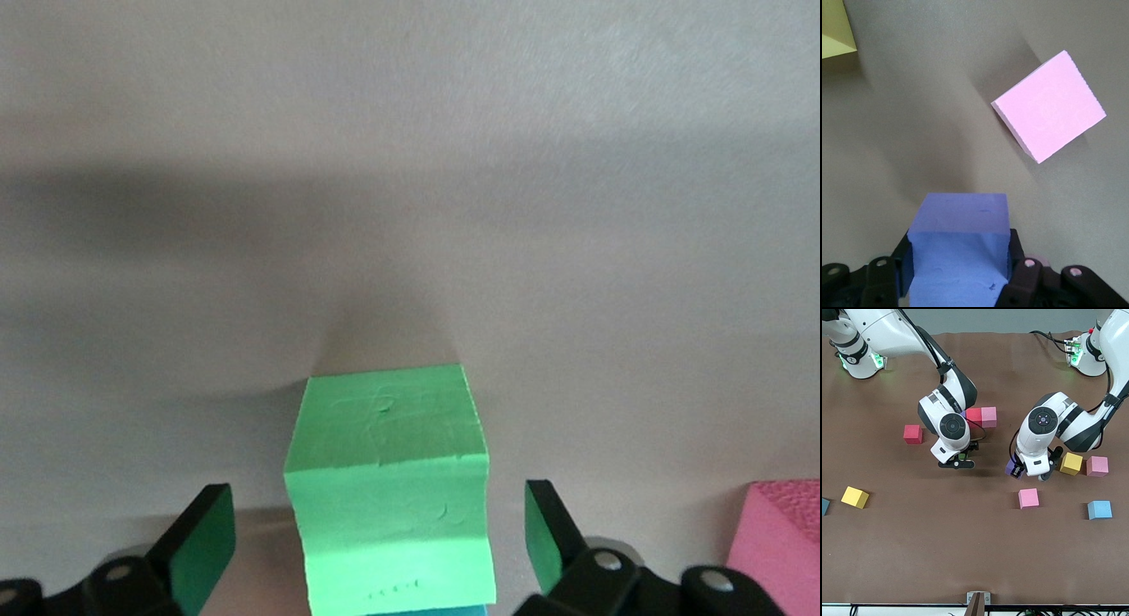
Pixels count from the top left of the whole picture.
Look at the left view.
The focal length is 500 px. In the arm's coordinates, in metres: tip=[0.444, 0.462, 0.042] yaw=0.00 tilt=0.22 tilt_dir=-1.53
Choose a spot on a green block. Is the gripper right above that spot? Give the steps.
Green block: pixel (391, 482)
Where the gripper would land: (380, 490)
Gap right in the picture ≈ 0.004 m
Gap up in the picture ≈ 0.016 m
Picture right, in the arm's axes = (cos(yaw), sin(yaw)) = (cos(0.00), sin(0.00)) = (1.000, 0.000)
Picture up, in the arm's axes = (-sin(yaw), cos(yaw)) = (0.000, 1.000)
Move = gap right · picture right + gap up · picture up = 0.004 · (1.000, 0.000) + 0.016 · (0.000, 1.000) = (0.004, 0.016) m
Target = tip + move = (0.444, 0.462) + (0.004, 0.016) = (0.448, 0.478) m
Distance to move = √(0.004² + 0.016²) = 0.016 m
Lined up (within 0.02 m)? 0.016 < 0.02, so yes
